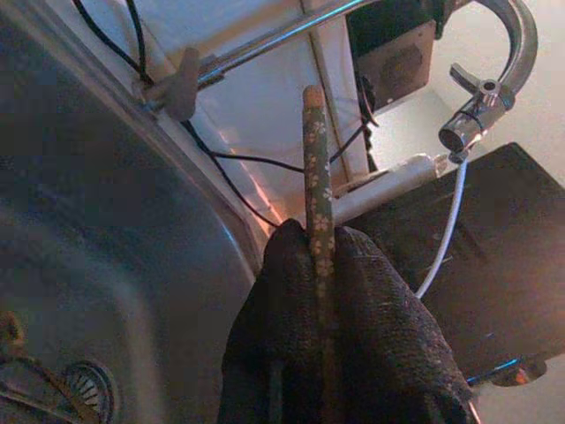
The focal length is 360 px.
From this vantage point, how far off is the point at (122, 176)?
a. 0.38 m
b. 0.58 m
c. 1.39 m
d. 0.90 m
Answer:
a
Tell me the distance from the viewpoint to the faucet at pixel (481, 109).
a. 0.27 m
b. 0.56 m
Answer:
a
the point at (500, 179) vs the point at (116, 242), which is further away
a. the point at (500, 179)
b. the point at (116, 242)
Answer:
a
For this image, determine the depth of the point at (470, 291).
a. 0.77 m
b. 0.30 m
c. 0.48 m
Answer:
c
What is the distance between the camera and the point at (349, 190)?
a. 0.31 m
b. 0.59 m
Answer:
b
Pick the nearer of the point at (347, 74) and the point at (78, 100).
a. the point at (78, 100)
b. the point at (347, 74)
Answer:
a
